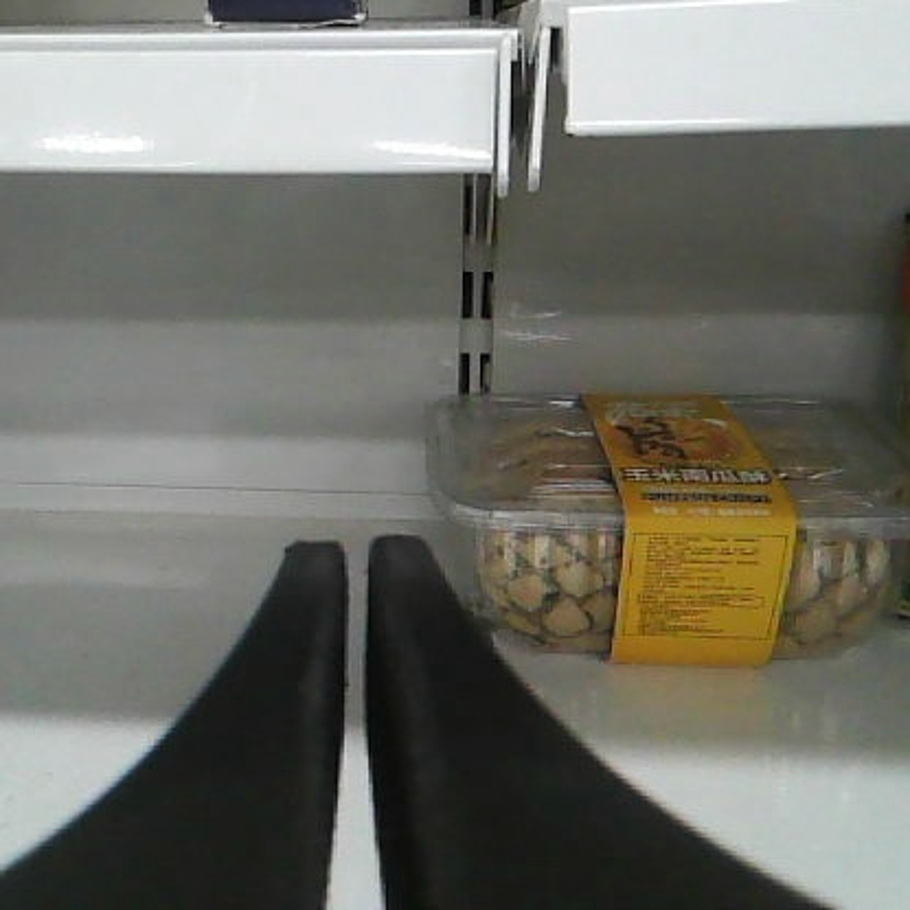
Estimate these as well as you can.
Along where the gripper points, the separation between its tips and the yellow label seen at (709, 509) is 12 in.
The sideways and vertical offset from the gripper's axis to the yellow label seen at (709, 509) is 6 in right and 7 in down.
